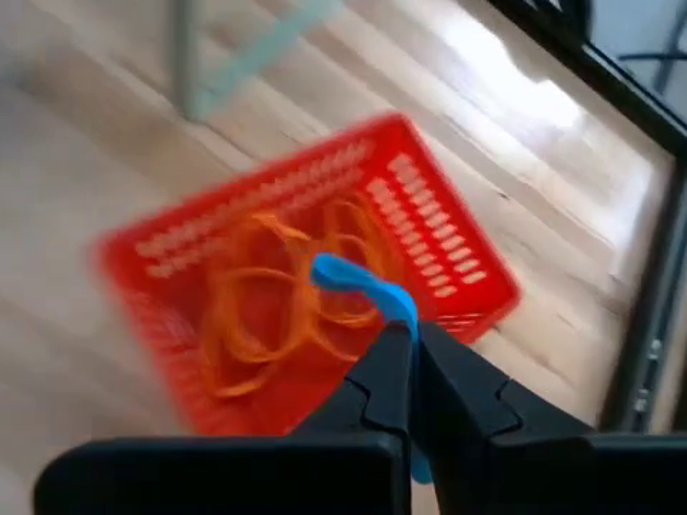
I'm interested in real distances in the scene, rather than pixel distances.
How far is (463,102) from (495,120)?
28 mm

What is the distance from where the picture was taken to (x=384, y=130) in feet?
0.747

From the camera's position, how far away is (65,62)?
0.812 ft

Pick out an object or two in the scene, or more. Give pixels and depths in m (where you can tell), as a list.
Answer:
- red basket [460, 251]: 0.235 m
- blue band [398, 301]

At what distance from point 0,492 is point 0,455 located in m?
0.014

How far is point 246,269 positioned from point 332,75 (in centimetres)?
14.1

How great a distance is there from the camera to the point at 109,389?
21.3 centimetres

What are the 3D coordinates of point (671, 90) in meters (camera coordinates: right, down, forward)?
(0.285, -0.145, 0.379)

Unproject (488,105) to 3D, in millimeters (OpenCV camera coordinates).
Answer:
(105, -109, 326)

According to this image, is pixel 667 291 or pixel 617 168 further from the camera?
pixel 617 168

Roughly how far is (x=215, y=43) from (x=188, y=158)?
3.01 inches

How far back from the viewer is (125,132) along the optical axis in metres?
0.247

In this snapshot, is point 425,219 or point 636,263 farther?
point 636,263

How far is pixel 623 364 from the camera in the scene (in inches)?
11.39

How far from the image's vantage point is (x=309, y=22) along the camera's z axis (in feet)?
0.984

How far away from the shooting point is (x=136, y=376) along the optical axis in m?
0.217

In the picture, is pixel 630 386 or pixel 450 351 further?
pixel 630 386

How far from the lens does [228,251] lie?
0.750 ft
